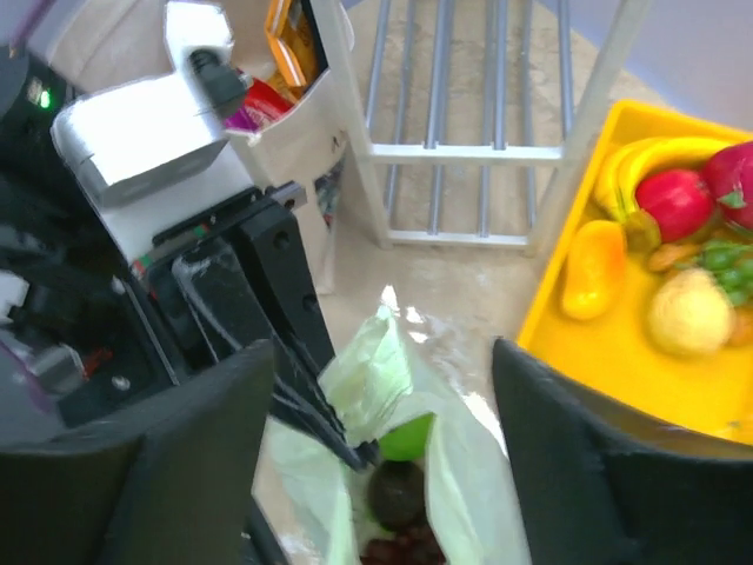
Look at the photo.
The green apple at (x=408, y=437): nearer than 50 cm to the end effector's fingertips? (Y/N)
Y

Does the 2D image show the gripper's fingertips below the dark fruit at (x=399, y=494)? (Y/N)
N

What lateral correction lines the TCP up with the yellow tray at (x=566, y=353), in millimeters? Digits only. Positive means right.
199

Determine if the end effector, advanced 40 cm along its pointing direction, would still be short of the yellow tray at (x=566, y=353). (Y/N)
N

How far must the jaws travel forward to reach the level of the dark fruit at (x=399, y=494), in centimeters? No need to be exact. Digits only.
4

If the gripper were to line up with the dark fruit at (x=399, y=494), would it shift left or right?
right

